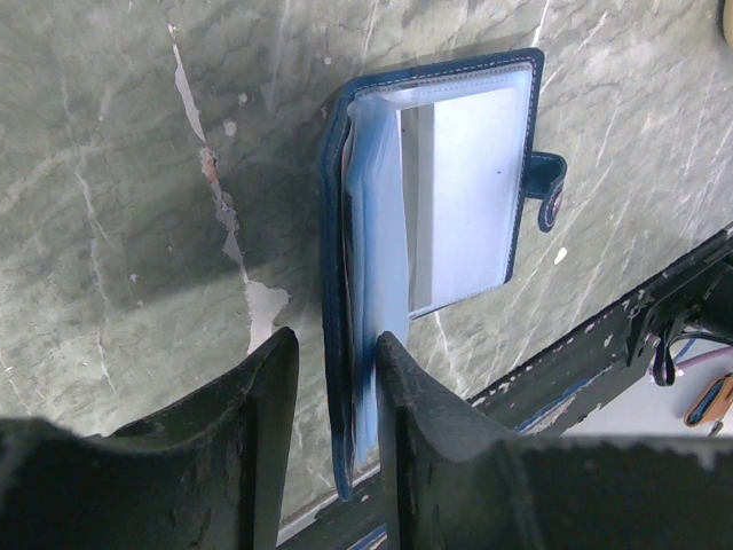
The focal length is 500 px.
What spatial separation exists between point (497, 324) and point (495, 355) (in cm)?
2.5

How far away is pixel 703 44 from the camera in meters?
0.260

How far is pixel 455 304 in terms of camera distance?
0.243m

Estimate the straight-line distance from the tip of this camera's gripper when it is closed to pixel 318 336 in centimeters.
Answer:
5.3

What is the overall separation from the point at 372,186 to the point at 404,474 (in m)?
0.072

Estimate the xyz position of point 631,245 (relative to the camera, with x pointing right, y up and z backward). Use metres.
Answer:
(0.172, 0.019, -0.323)

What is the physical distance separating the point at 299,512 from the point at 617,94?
26.1cm

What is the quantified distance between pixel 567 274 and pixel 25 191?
267mm

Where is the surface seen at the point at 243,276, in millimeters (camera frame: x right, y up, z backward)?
(-42, -1, -167)

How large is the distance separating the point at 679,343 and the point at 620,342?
13.5 cm

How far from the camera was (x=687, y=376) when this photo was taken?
55.4 centimetres

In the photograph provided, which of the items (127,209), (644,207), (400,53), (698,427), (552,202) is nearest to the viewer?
(127,209)

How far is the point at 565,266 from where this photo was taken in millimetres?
287

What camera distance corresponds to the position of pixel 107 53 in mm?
116

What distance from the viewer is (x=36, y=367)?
0.141 meters

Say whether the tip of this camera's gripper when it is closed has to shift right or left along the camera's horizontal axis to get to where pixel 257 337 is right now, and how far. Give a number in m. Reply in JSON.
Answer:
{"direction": "left", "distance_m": 0.031}

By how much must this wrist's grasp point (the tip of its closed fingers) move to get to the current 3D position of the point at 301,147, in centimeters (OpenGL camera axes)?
(-1.1, 5.9, -0.8)

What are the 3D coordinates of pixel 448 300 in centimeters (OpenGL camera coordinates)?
(3.7, -1.2, -22.4)

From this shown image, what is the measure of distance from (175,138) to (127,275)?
4.3 cm

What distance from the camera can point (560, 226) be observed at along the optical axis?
264 millimetres

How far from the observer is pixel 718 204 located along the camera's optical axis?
1.230ft

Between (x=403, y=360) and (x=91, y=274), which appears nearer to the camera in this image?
(x=403, y=360)

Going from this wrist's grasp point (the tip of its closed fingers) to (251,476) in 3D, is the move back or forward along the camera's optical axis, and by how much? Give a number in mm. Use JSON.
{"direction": "back", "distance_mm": 64}

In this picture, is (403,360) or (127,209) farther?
(127,209)

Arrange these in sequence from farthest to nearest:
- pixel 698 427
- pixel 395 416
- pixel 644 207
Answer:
pixel 698 427 > pixel 644 207 > pixel 395 416

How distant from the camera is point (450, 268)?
214 mm

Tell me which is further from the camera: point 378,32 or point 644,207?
point 644,207
